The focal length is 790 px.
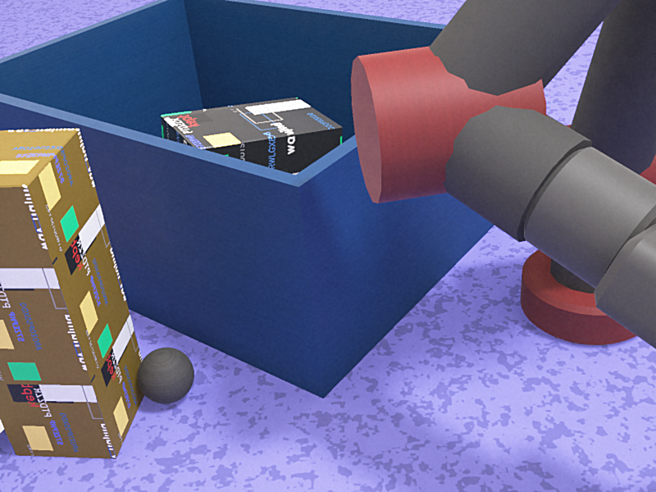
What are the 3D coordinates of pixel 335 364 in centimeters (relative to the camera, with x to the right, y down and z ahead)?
(0.6, 8.4, 55.8)

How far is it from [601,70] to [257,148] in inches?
9.84

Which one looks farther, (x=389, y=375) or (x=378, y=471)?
(x=389, y=375)

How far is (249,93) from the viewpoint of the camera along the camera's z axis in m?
0.873

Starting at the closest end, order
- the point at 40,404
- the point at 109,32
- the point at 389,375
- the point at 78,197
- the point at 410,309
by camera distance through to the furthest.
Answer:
the point at 78,197
the point at 40,404
the point at 389,375
the point at 410,309
the point at 109,32

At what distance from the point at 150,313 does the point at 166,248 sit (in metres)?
0.087

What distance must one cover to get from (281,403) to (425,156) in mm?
251

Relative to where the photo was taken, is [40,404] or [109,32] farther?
[109,32]

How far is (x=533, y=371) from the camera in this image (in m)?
0.562

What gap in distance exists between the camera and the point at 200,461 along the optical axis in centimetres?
51.7

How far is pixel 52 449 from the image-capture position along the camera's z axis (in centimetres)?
52.6

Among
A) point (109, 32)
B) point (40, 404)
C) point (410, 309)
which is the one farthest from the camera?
point (109, 32)

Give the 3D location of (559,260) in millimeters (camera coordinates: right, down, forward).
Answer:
(107, 7, 364)

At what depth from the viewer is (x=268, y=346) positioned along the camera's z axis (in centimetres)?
56.6

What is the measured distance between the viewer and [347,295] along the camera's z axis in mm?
545

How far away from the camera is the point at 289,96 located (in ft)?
2.753

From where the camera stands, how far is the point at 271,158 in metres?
0.601

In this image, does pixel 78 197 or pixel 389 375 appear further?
pixel 389 375

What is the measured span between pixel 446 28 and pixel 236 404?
0.305 meters

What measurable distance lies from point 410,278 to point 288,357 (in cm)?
12.3

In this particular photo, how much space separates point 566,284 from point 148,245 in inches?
12.39

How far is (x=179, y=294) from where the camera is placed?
1.985 feet

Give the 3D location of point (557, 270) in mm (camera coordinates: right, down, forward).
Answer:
(171, 18, 587)
